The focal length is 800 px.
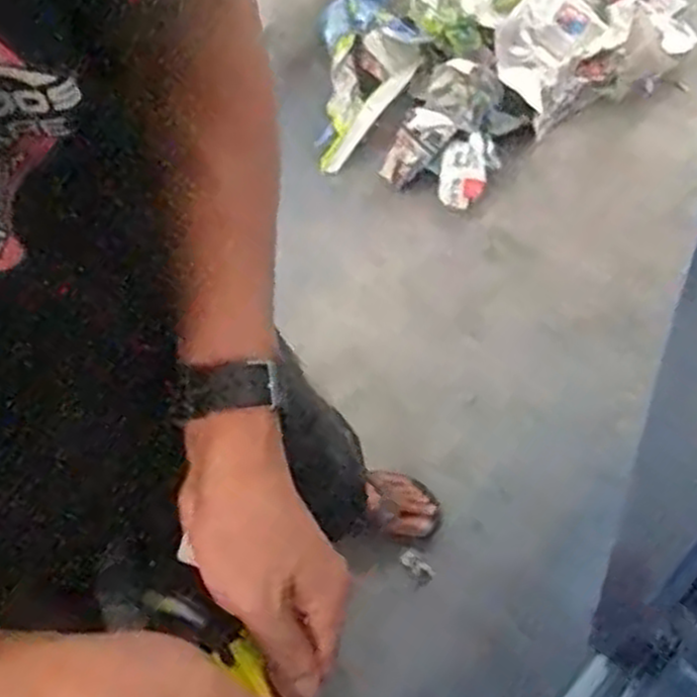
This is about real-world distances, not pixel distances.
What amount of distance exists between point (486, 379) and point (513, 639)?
1.605 feet

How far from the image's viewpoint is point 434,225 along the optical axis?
1542 millimetres

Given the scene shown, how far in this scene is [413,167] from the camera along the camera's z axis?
5.112ft

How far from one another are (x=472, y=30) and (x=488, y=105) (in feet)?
0.47

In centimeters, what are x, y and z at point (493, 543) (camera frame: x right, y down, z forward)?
(22.1, 29.7, 118.8)

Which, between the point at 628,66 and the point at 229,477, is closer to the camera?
the point at 229,477

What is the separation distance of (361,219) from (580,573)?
78.3 centimetres

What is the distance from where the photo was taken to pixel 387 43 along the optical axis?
1.58 m

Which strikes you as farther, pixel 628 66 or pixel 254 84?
pixel 628 66

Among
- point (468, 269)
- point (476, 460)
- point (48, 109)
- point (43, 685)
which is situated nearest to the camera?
point (48, 109)

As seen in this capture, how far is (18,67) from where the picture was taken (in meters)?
0.23

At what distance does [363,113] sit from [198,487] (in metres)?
1.29

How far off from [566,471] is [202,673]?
1.05m

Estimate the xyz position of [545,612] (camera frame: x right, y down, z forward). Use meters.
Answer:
(0.280, 0.375, 1.098)

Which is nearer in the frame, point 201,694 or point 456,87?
point 201,694

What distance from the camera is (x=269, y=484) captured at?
367 millimetres

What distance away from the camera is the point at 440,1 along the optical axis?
1.60 meters

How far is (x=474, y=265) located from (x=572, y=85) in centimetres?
45.6

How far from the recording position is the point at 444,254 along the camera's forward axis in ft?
4.98

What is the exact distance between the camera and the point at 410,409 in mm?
1366

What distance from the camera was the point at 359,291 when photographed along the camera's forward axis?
149.4 cm

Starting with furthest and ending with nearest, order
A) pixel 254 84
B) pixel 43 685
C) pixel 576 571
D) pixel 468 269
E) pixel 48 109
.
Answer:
pixel 468 269
pixel 576 571
pixel 254 84
pixel 43 685
pixel 48 109

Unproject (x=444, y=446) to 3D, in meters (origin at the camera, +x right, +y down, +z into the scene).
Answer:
(0.162, 0.165, 1.320)
